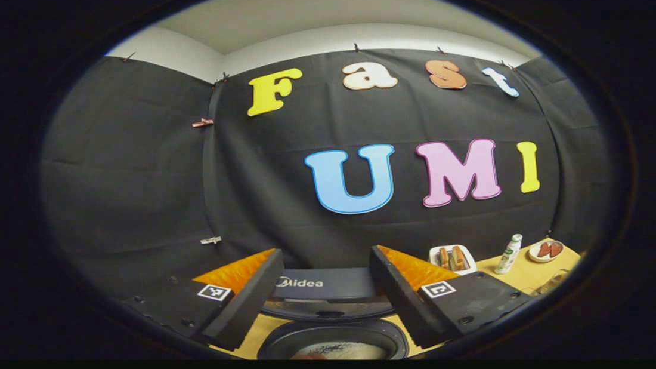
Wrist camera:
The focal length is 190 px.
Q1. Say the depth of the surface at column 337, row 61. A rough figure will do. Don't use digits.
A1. Six hundred ninety-four millimetres

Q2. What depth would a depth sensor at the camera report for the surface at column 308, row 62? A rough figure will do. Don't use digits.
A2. Seven hundred fourteen millimetres

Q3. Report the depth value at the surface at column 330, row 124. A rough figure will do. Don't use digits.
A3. Seven hundred twenty millimetres

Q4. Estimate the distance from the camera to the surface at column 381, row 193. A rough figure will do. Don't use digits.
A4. Seven hundred six millimetres

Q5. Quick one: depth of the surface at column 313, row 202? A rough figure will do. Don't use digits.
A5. Seven hundred sixty millimetres

